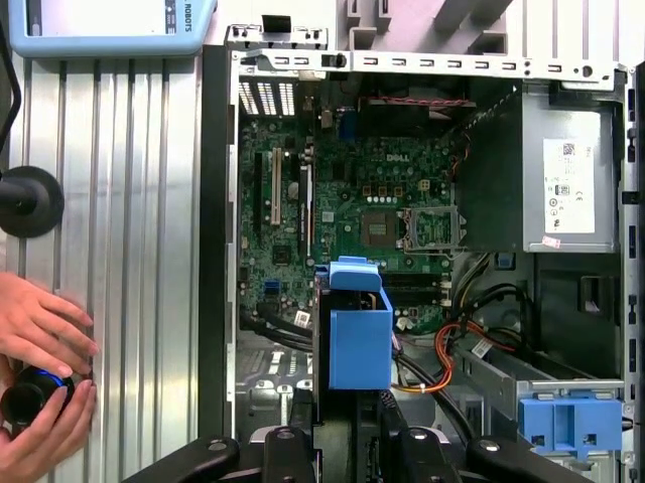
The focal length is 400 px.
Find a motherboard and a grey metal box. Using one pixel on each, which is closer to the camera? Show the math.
Motherboard: pixel (328, 193), depth: about 45.9 cm
Grey metal box: pixel (536, 175), depth: about 32.6 cm
Comparison: 32.6 < 45.9
Answer: grey metal box
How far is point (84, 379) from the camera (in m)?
0.452
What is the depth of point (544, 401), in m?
0.313
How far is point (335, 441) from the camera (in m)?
0.135
